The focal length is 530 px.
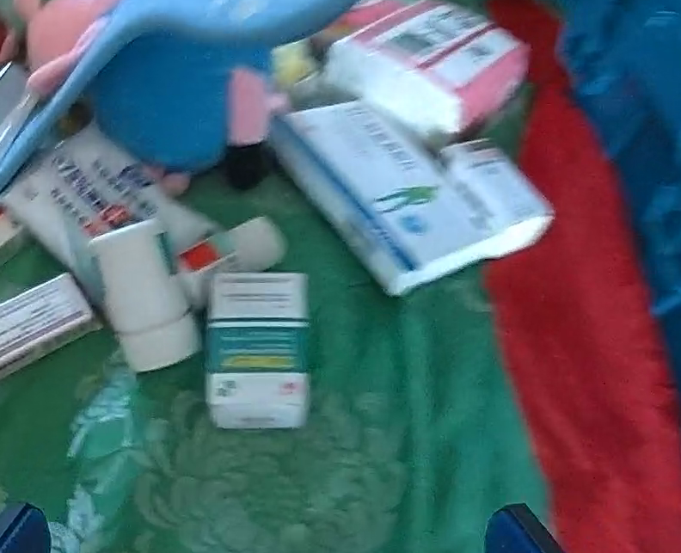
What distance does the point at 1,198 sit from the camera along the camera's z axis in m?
0.233

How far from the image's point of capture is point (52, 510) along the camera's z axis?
0.589ft

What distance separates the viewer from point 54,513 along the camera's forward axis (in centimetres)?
17.9

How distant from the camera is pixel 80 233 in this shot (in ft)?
0.757

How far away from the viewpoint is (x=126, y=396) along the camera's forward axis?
21.4 centimetres

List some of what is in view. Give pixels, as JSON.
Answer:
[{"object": "white tube-shaped bottle", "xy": [146, 291]}]
